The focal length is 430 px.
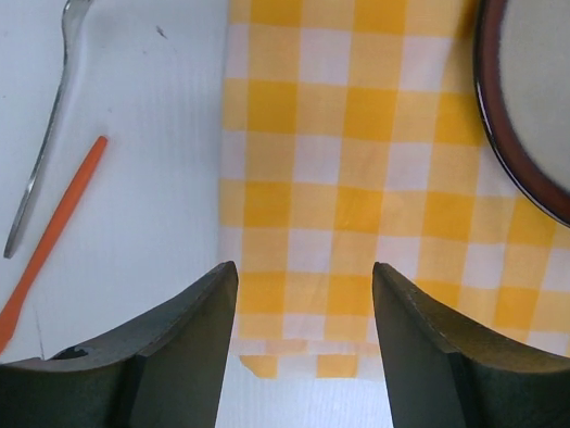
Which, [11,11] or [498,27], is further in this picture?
[11,11]

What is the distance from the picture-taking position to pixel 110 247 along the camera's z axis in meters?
0.253

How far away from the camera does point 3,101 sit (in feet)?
0.775

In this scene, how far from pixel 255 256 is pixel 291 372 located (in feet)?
0.253

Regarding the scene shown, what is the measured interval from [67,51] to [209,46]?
74 millimetres

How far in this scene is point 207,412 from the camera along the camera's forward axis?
0.110m

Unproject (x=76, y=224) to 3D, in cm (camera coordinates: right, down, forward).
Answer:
(-12.0, 0.6, 25.1)

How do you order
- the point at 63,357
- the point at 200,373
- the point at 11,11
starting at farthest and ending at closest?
the point at 11,11
the point at 200,373
the point at 63,357

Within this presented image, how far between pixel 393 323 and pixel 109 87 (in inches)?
7.64

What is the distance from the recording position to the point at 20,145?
0.242 meters

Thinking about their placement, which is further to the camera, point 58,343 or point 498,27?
point 58,343

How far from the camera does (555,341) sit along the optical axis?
0.788 ft

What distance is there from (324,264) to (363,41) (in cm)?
11.8

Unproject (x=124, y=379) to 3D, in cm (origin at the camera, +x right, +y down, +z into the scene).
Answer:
(-2.3, 2.4, 6.2)

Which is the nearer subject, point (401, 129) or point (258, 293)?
point (401, 129)

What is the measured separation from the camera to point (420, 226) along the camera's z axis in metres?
0.231

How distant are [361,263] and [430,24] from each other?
12.8 cm

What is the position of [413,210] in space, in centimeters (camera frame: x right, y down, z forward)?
(7.0, -0.2, 22.9)

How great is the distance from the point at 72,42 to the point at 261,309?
0.566 ft

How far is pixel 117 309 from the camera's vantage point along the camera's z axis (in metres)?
0.264

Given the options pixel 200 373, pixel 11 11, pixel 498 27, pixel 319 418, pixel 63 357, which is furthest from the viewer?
pixel 319 418

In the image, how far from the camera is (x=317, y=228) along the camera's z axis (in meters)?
0.234

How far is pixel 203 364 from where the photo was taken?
0.344 ft
